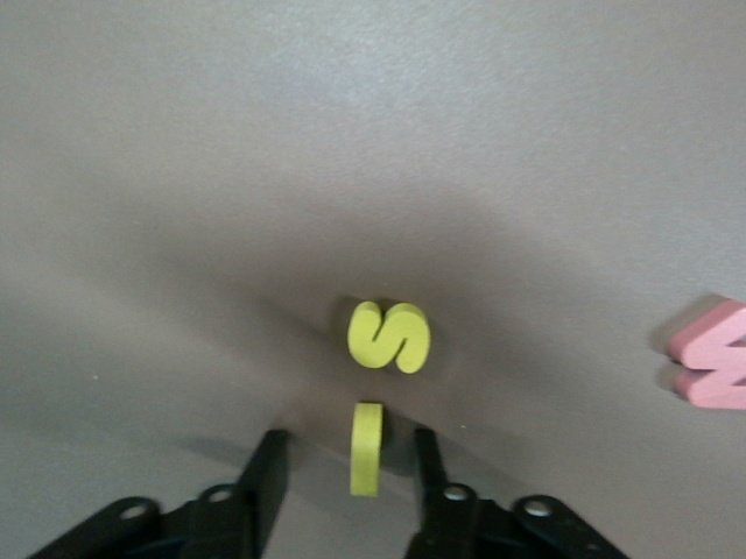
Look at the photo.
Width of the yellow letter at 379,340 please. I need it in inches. 1.0in
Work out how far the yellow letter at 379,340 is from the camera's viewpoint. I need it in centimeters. 13.6cm
